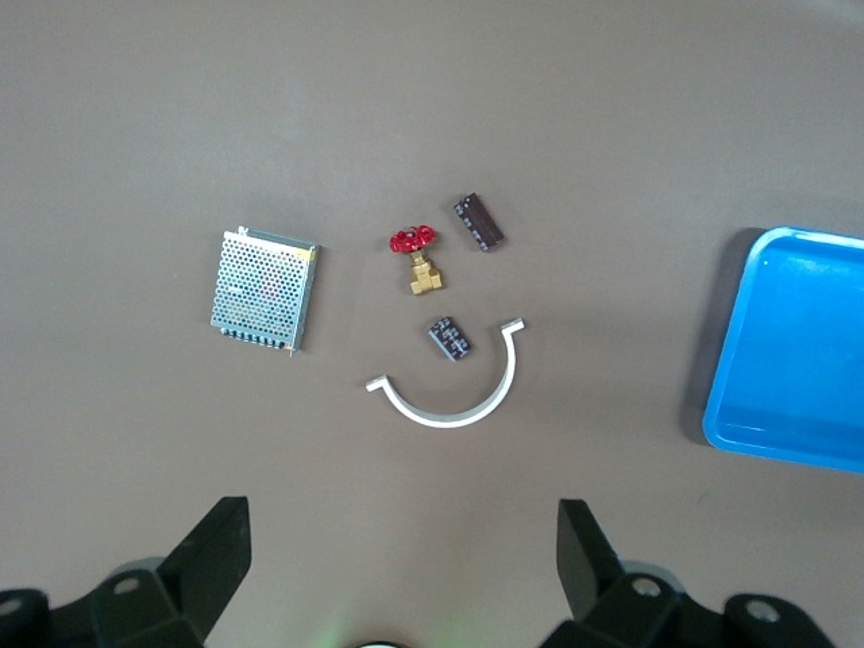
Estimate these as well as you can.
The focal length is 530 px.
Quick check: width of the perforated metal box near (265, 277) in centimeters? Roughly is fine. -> 11 cm
